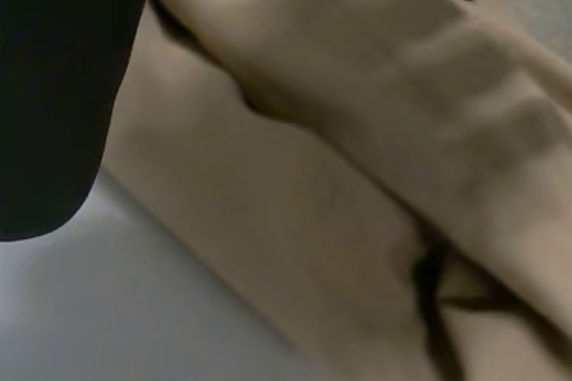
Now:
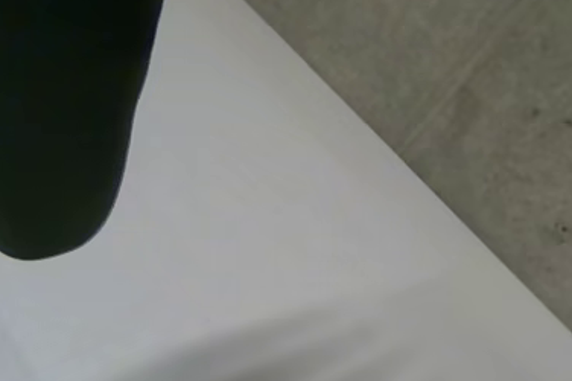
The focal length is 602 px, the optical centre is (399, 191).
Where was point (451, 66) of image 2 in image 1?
out of view
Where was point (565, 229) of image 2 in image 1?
out of view
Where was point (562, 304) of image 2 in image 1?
out of view
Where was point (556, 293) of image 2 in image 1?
out of view
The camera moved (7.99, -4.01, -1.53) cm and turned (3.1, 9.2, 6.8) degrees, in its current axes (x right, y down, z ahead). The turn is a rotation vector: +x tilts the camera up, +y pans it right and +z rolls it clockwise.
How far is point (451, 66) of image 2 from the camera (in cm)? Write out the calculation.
In image 1: out of view, so can't triangulate
Depth: about 72.4 cm
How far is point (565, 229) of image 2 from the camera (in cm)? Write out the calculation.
In image 1: out of view, so can't triangulate
Depth: about 66.9 cm
